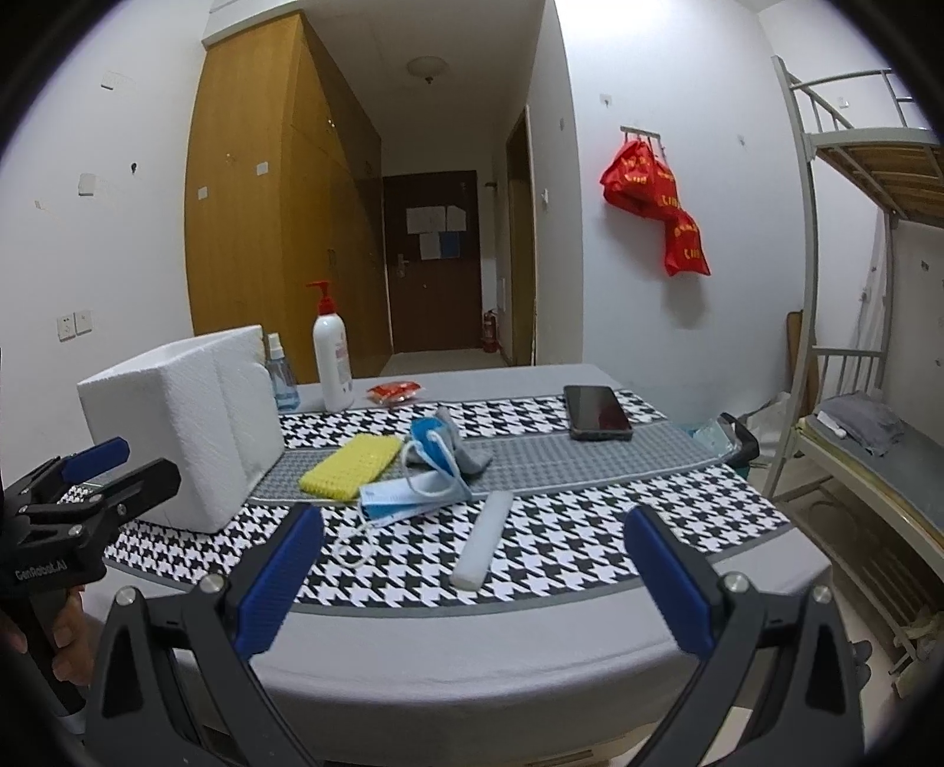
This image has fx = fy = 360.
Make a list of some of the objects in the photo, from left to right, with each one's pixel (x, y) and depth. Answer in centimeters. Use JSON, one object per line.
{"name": "white foam box", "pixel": [206, 405], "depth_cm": 25.8}
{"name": "wooden wardrobe", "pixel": [284, 189], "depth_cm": 125.3}
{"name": "clear spray bottle", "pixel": [287, 397], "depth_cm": 54.8}
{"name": "white pump bottle", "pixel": [332, 356], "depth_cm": 49.9}
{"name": "yellow sponge", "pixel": [341, 475], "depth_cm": 33.5}
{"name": "blue face mask", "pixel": [384, 503], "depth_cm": 29.2}
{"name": "red snack packet", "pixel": [394, 393], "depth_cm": 53.4}
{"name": "white cylindrical stick", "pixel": [472, 567], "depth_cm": 22.8}
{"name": "red fire extinguisher", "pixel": [489, 341], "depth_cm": 386.8}
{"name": "black smartphone", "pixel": [595, 413], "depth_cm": 45.5}
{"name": "red plastic bag", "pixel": [637, 183], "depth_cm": 109.0}

